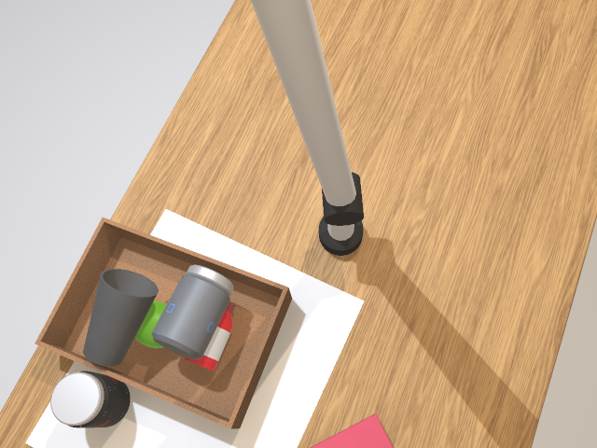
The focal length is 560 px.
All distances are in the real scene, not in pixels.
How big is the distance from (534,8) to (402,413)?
2.433 ft

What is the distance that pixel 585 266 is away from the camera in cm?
173.6

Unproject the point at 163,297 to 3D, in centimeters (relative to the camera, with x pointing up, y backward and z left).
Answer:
(-11.3, -86.4, 20.7)

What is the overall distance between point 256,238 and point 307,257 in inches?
3.45

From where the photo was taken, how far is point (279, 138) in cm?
94.9

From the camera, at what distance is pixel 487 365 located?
807mm

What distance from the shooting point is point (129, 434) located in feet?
2.632

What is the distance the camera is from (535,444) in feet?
5.169

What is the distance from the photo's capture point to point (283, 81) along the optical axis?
46.5cm

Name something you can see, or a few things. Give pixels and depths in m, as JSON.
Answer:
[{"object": "jar", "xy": [90, 400], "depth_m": 0.713}, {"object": "cup", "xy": [118, 315], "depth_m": 0.723}]

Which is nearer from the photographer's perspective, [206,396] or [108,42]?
[206,396]

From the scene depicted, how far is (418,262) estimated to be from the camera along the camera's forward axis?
0.863 meters

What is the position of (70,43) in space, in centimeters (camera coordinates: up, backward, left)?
(68.6, -213.4, 86.7)

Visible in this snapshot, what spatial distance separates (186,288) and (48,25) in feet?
6.063

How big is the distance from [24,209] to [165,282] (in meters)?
1.275

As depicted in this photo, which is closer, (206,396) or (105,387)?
(105,387)

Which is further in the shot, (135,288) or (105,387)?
(135,288)

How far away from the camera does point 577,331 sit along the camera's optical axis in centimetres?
167.2
